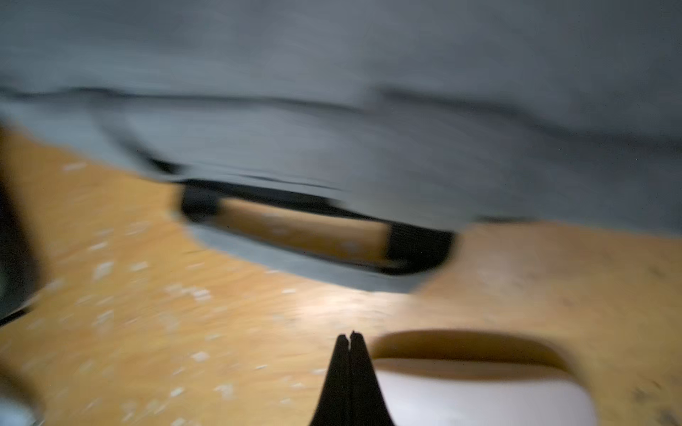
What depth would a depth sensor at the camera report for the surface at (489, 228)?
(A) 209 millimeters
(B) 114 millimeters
B
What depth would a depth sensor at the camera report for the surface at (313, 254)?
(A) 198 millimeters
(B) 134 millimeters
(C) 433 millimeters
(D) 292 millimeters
B
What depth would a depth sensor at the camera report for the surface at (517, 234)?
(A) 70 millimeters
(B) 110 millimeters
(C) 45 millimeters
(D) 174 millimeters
B
